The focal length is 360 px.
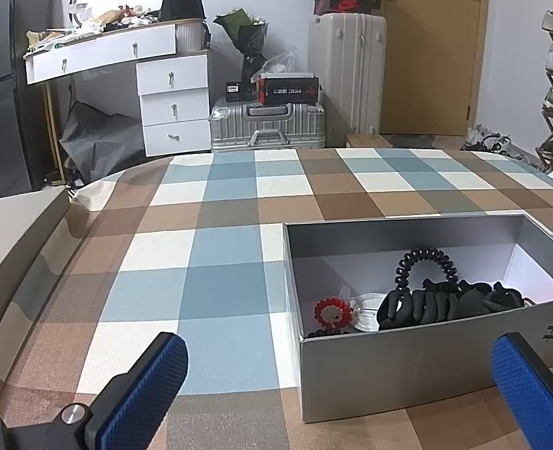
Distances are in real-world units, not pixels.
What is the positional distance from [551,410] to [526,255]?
0.676 feet

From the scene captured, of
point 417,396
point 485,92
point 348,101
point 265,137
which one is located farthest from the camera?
point 485,92

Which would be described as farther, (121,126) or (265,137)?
(121,126)

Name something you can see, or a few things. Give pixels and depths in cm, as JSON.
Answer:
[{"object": "open grey box", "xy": [432, 362], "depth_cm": 14.6}, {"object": "white dressing table", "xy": [124, 53], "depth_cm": 139.4}, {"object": "checked cloth", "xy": [223, 257], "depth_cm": 30.5}]

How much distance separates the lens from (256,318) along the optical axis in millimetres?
237

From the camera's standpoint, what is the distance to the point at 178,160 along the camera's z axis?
1.761 feet

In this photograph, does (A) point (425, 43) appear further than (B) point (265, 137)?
Yes

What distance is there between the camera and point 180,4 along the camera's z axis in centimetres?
139.4

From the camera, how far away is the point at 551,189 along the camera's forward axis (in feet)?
1.408

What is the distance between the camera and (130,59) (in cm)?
141.6

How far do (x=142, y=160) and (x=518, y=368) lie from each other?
1.831m

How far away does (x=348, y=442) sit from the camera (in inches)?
5.97

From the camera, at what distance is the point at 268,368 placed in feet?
0.653

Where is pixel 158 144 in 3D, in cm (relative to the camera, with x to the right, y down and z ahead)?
(-58.9, -38.7, 166.5)

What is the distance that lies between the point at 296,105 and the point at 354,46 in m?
0.432

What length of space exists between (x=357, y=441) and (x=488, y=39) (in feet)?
8.489

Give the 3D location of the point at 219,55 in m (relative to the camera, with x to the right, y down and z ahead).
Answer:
(-0.346, -0.937, 1.836)

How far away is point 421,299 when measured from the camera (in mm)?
178
